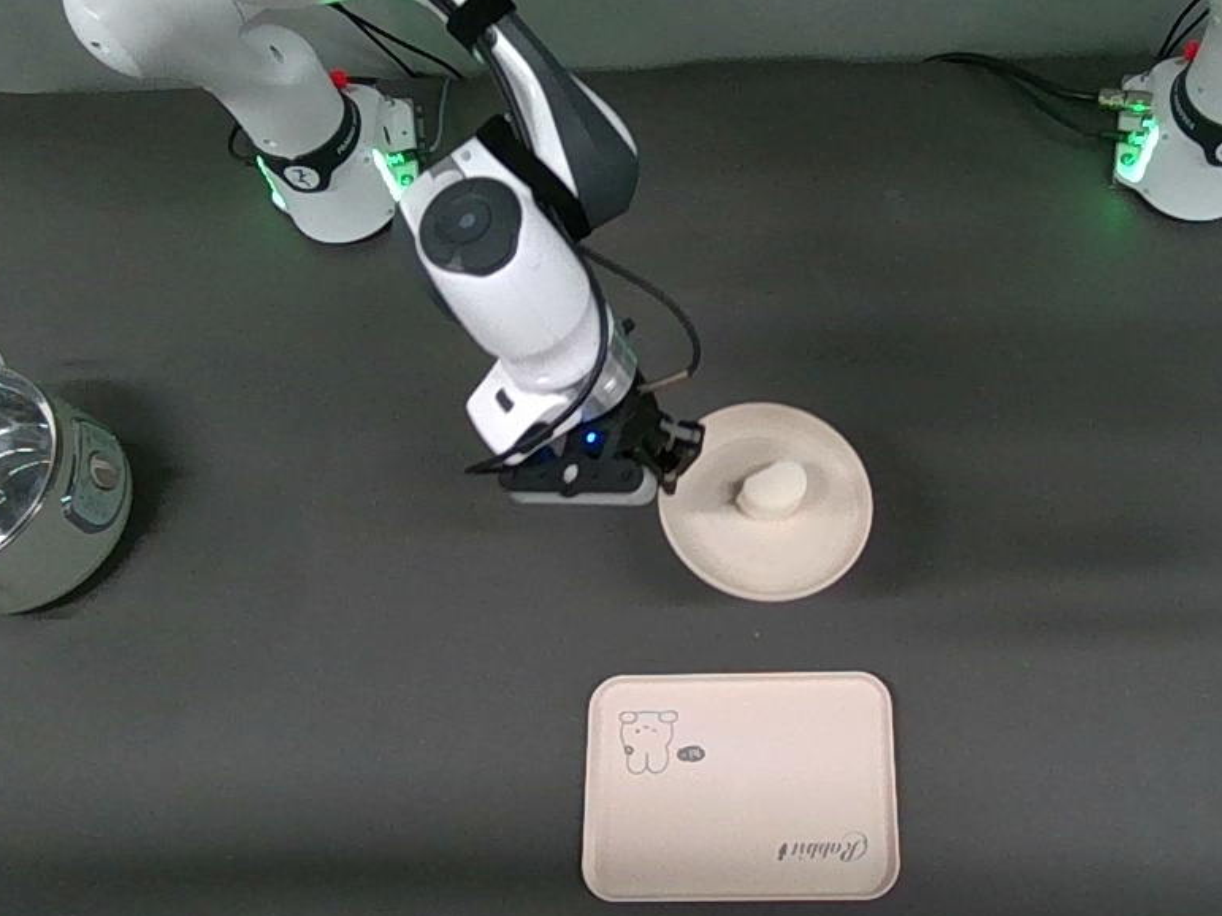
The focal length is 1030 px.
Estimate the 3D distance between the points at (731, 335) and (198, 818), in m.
0.76
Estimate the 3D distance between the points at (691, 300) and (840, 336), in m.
0.18
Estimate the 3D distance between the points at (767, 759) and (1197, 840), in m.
0.41
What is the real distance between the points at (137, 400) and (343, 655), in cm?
42.2
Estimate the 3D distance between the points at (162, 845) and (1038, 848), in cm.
85.8
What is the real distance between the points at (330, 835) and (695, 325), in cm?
67.0
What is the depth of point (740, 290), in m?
1.21
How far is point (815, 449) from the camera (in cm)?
98.8
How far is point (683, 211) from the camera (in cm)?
124.7
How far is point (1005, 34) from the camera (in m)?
1.31
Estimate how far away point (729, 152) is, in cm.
127.6
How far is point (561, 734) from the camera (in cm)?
104.8
